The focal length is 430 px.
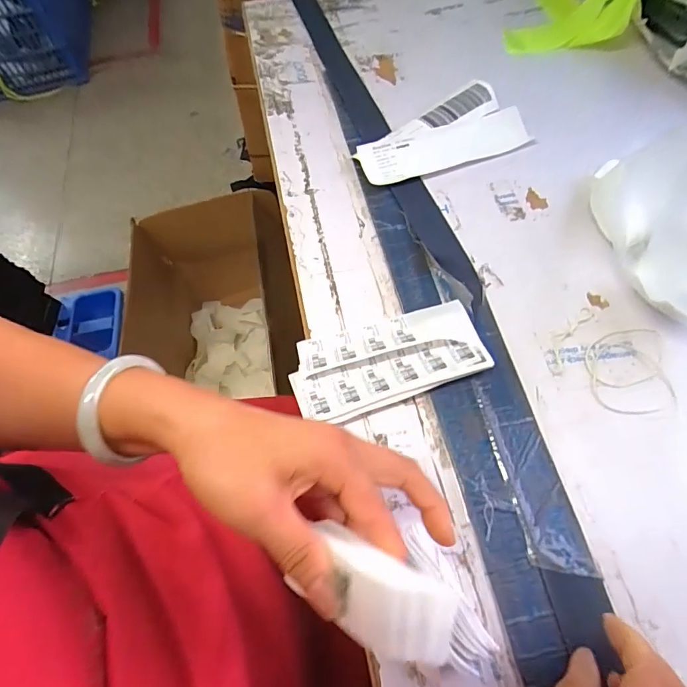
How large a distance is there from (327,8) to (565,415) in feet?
2.375

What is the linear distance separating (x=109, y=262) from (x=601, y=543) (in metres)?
1.601

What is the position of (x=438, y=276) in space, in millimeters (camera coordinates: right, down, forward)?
(91, -64, 411)

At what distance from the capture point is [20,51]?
67.15 inches

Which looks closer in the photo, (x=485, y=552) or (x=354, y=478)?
(x=354, y=478)

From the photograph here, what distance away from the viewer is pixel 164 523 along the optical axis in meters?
0.320

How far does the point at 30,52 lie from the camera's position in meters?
1.709

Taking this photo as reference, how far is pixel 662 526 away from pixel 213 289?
1.132 metres

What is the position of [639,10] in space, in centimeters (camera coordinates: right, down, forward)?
(37.3, -41.9, 54.1)

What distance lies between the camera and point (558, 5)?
759 mm

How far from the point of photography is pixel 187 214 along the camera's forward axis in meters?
0.983

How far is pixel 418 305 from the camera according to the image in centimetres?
39.8

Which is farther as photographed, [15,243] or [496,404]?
[15,243]

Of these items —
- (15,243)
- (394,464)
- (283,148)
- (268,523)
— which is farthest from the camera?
(15,243)

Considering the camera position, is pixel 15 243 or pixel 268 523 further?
pixel 15 243

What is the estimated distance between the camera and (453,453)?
33.5cm

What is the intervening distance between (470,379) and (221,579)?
9.80 inches

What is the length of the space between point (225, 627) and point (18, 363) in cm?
22.7

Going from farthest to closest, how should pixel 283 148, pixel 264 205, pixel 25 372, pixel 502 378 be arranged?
pixel 264 205 → pixel 283 148 → pixel 502 378 → pixel 25 372

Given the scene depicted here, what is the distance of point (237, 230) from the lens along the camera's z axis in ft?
3.319

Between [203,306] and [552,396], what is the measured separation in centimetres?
108.7

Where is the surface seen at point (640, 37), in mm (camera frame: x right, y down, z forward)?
(398, -410, 575)

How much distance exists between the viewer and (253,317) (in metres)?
1.239
